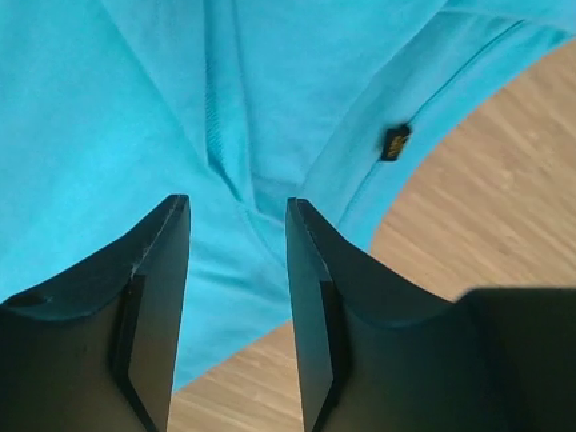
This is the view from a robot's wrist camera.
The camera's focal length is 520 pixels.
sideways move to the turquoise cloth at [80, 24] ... Left by 6.5 cm.
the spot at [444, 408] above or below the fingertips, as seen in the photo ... Below.
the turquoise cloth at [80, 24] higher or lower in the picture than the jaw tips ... Higher.
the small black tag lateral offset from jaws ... Right by 7.5 cm.
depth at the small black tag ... 24.9 cm.
